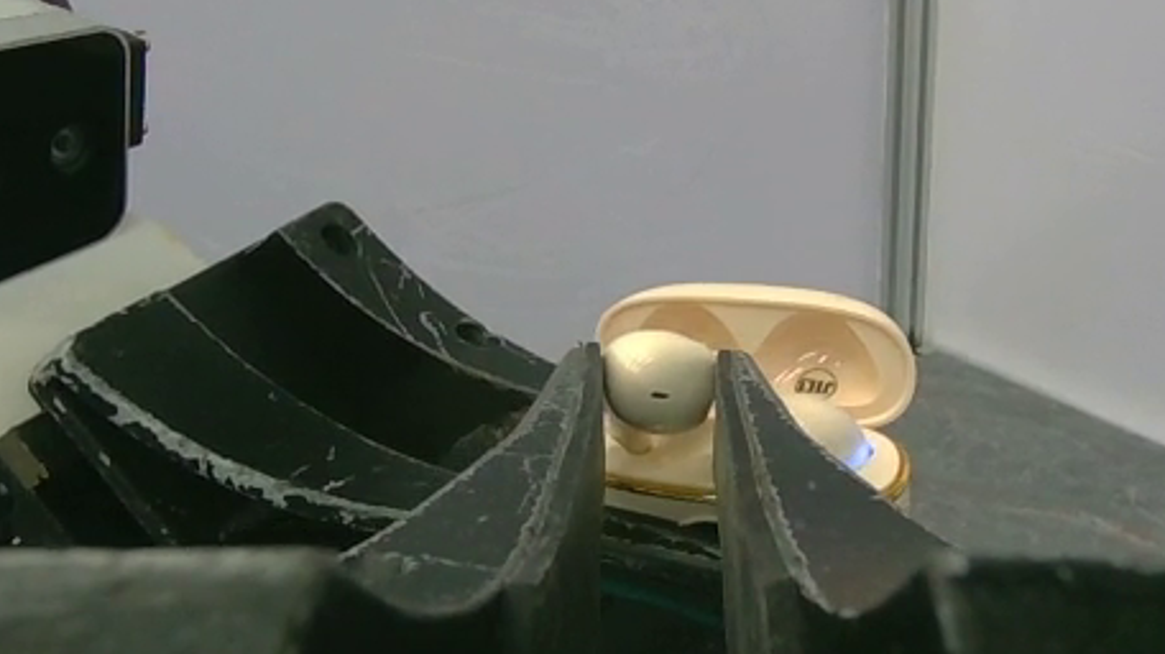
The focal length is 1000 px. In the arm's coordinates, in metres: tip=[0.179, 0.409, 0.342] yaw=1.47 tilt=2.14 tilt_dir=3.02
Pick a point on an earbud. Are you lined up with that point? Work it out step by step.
Earbud: pixel (657, 374)
Spot straight below the gripper: (666, 426)
Offset right in the image ≈ -0.001 m
Offset up in the image ≈ -0.006 m (as if seen from straight overhead; perspective puts the point's pixel above the landing spot)
Image right, in the arm's axes = (cos(yaw), sin(yaw)) = (cos(1.47), sin(1.47)) = (0.101, 0.995)
Image up, in the arm's axes = (-sin(yaw), cos(yaw)) = (-0.995, 0.101)
Move = offset right * image right + offset up * image up = -0.001 * (0.101, 0.995) + (-0.006) * (-0.995, 0.101) = (0.006, -0.002) m
Goal = tip + move = (0.179, 0.409) + (0.006, -0.002) = (0.185, 0.407) m
Distance to move = sqrt(0.006^2 + (-0.002)^2) = 0.006 m
Lined up (within 0.02 m)? 0.006 < 0.02, so yes
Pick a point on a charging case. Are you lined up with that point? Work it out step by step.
Charging case: pixel (821, 343)
Spot straight below the gripper: (666, 426)
Offset right in the image ≈ 0.023 m
Offset up in the image ≈ 0.007 m
Image right, in the arm's axes = (cos(yaw), sin(yaw)) = (cos(1.47), sin(1.47)) = (0.101, 0.995)
Image up, in the arm's axes = (-sin(yaw), cos(yaw)) = (-0.995, 0.101)
Move = offset right * image right + offset up * image up = 0.023 * (0.101, 0.995) + 0.007 * (-0.995, 0.101) = (-0.005, 0.024) m
Goal = tip + move = (0.179, 0.409) + (-0.005, 0.024) = (0.174, 0.433) m
Distance to move = sqrt((-0.005)^2 + 0.024^2) = 0.025 m
Lined up (within 0.02 m)? 0.025 >= 0.02, so no
